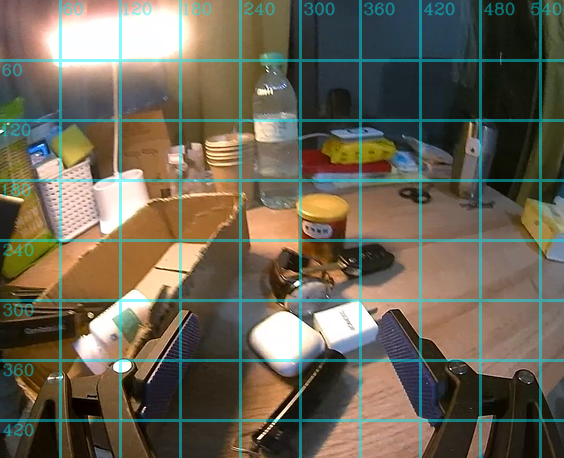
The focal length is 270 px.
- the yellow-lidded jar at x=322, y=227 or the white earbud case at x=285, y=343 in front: The white earbud case
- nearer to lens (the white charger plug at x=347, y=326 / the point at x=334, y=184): The white charger plug at x=347, y=326
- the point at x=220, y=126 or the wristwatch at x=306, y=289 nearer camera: The wristwatch at x=306, y=289
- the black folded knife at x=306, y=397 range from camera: 14.4 centimetres
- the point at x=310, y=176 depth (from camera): 49.9 centimetres
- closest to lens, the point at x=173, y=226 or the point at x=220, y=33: The point at x=173, y=226
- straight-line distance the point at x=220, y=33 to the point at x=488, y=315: 61.0 centimetres
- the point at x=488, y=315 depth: 19.8 centimetres
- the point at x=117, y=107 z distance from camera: 31.2 centimetres
